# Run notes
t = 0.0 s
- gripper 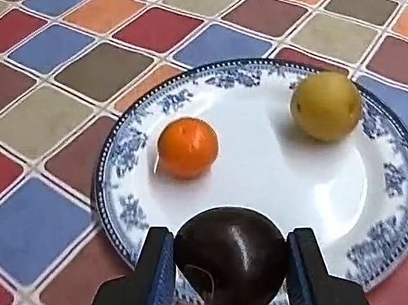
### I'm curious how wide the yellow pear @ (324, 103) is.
52 mm

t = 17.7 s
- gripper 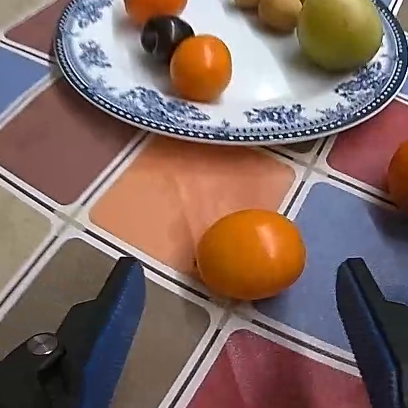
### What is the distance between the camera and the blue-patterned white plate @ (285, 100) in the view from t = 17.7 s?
206 mm

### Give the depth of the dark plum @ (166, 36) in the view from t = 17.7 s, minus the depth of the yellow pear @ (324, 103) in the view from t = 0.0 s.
-105 mm

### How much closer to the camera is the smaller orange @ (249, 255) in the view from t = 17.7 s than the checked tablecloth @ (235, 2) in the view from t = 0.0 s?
353 mm

